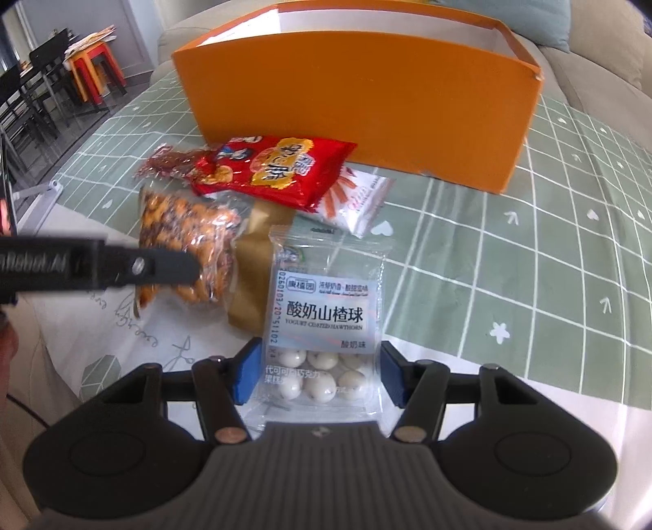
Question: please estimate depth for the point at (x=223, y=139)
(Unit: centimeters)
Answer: 27.5 cm.

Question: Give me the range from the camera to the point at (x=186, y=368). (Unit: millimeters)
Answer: Around 173 mm.

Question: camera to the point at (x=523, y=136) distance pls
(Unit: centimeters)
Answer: Looks like 16.5 cm.

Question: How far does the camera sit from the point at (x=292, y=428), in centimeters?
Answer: The point at (x=292, y=428) sits about 5.8 cm away.

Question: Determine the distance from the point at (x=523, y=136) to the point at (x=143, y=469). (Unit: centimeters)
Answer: They're about 25.4 cm apart.

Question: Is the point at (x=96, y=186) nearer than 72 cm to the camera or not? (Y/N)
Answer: Y.

